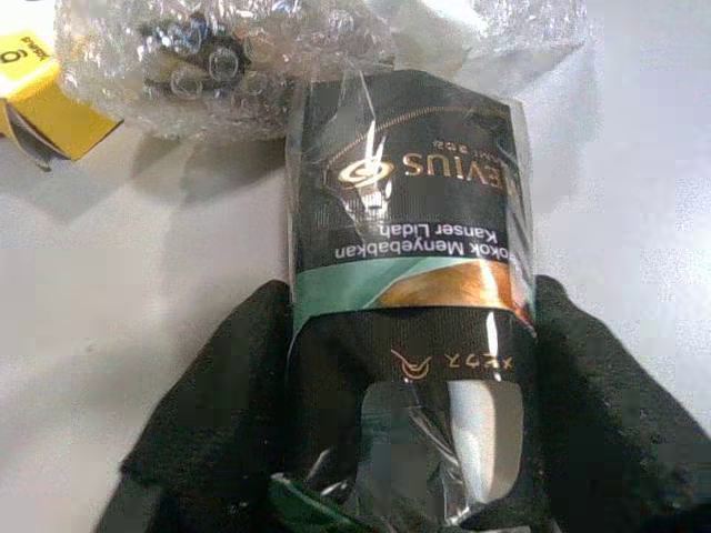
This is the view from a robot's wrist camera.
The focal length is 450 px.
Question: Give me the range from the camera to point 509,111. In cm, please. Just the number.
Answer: 9.7

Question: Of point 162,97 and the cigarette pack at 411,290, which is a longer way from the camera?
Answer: point 162,97

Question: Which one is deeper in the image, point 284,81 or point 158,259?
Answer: point 158,259

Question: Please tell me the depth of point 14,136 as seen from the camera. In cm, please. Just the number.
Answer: 12.7

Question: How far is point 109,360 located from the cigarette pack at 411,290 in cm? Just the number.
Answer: 8.6

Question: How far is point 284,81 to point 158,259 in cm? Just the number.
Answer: 6.3

